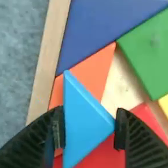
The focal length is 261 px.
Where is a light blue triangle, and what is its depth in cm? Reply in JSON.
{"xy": [82, 121], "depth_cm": 11.9}
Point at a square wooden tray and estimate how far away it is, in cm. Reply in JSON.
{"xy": [46, 61], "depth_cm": 12.9}
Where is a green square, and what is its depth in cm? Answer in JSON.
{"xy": [167, 49], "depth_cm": 12.3}
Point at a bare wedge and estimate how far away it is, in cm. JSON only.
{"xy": [124, 85], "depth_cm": 13.5}
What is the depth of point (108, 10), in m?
0.12
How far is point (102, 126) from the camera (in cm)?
11.8
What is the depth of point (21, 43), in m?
0.14
